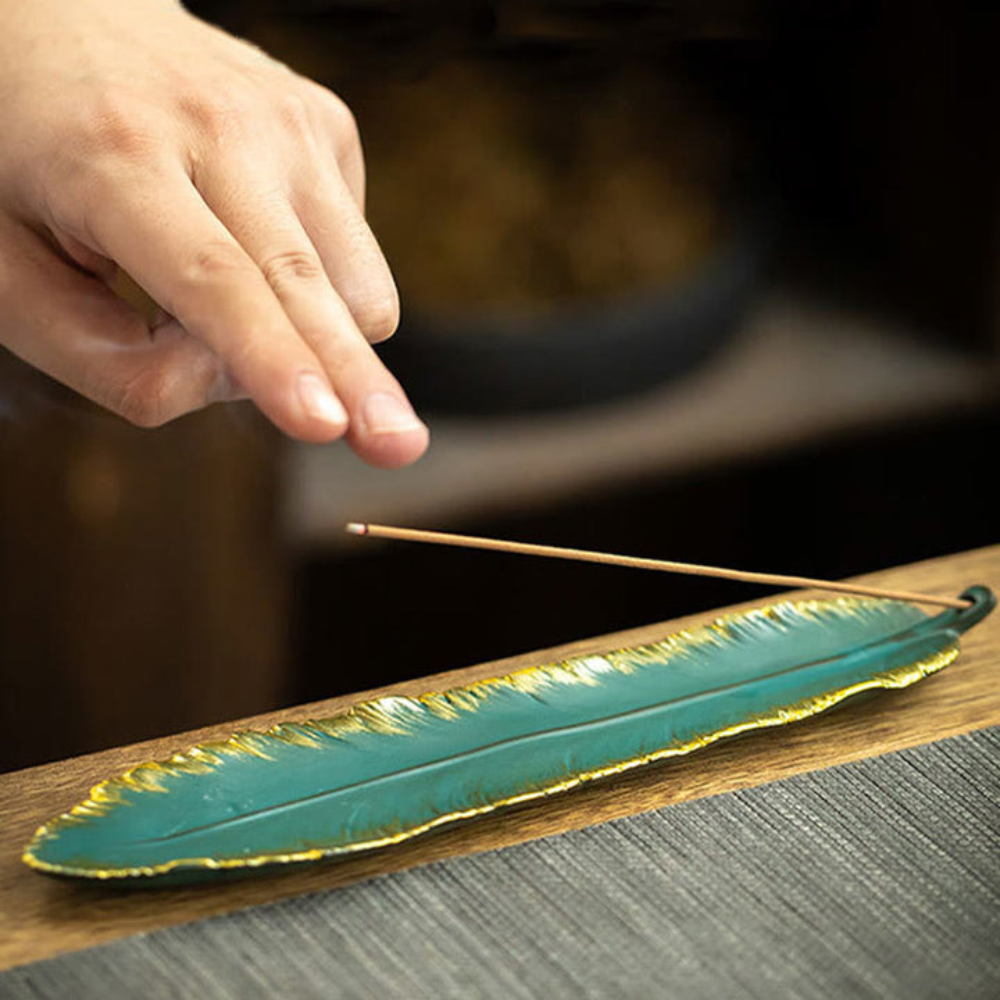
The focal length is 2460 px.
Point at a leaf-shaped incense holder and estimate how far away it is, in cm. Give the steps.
Location: (489, 740)
Opposite edges: (24, 859), (989, 609)
Size in pixels = sqrt((989 - 24)**2 + (859 - 609)**2) = 997 px
Actual size ~ 24.9 cm
Depth = focal length * actual size / size in pixels = 2460 * 24.9 / 997 = 61.4 cm
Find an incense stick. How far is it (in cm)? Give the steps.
Location: (646, 561)
Opposite edges: (346, 528), (968, 606)
Size in pixels = sqrt((968 - 346)**2 + (606 - 528)**2) = 627 px
Actual size ~ 15.3 cm
Depth = focal length * actual size / size in pixels = 2460 * 15.3 / 627 = 60.0 cm
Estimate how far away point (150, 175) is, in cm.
62.0
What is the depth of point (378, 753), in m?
0.610
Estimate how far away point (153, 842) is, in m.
0.568
